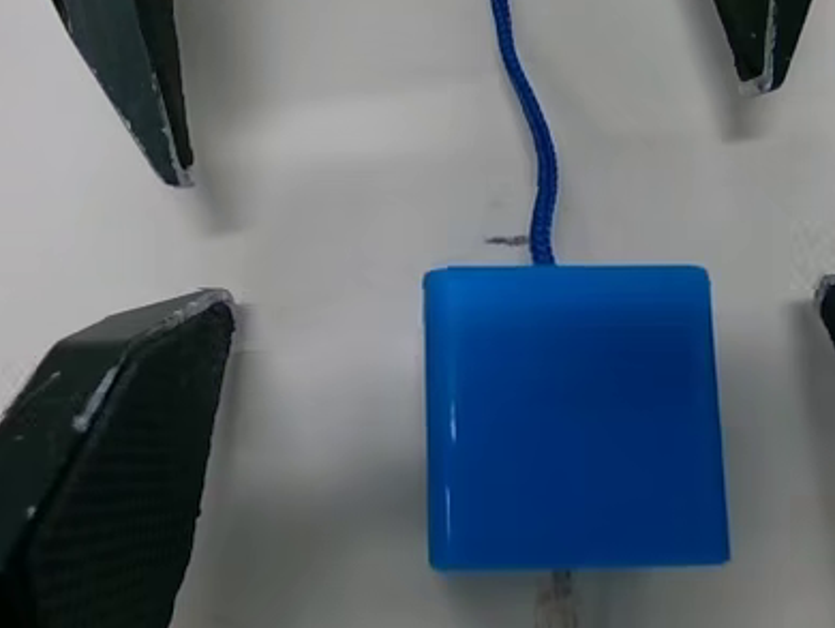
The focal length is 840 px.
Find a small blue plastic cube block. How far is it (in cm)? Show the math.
Position in the image: (572, 384)
Edge pixels: (574, 268), (579, 566)
Span in the image = √((579 - 574)² + (566 - 268)²) = 298 px
Physical span ≈ 2.9 cm
Distance from the camera = focal length · physical span / span in the image = 840 · 2.9 / 298 = 8.2 cm
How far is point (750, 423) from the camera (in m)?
0.10
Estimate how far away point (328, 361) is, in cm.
10.5
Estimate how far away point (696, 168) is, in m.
0.11
